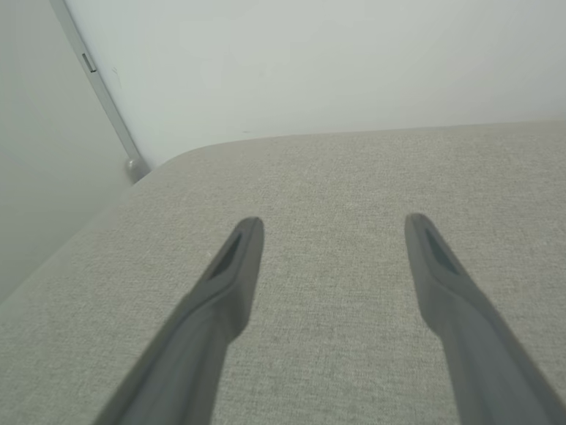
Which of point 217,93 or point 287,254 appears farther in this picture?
point 217,93

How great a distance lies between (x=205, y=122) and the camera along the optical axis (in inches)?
31.01

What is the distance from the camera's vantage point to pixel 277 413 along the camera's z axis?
0.192 meters

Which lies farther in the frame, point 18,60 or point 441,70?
point 18,60

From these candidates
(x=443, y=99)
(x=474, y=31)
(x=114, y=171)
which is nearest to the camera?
(x=474, y=31)

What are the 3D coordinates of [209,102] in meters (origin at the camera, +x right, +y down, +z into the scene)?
(-0.146, -0.223, 0.756)

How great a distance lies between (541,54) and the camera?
0.471m

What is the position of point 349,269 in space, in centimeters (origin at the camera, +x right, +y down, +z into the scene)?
(4.8, 4.1, 25.2)

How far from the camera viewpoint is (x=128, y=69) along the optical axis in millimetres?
775

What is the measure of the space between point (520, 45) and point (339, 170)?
0.381 meters

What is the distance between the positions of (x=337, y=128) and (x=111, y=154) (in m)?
0.506

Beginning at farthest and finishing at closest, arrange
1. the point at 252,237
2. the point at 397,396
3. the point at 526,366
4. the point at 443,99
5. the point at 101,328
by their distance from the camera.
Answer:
1. the point at 443,99
2. the point at 101,328
3. the point at 397,396
4. the point at 252,237
5. the point at 526,366

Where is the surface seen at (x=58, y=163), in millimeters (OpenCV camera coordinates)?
(-413, -94, 743)

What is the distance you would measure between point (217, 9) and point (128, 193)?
0.365 metres

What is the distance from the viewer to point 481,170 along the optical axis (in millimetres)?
309

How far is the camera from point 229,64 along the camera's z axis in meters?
0.684

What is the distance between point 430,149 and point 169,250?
28.2cm

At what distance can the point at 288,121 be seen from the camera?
2.336ft

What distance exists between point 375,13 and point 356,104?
6.09 inches

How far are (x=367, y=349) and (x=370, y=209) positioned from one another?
0.430ft

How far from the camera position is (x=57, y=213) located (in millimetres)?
744

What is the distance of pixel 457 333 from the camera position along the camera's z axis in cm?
6.6

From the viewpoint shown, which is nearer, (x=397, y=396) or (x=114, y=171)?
(x=397, y=396)
